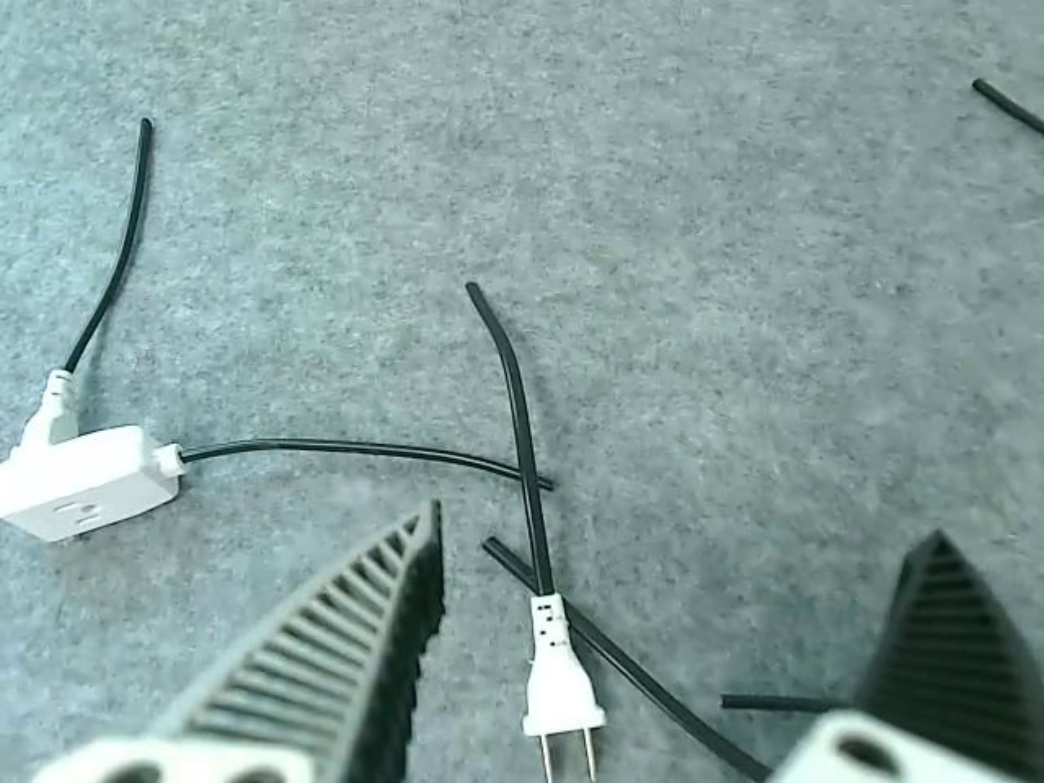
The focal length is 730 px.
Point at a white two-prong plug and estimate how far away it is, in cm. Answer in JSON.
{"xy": [560, 694], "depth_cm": 21.3}
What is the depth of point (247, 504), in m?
0.254
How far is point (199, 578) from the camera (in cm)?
24.6
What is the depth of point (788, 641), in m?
0.226
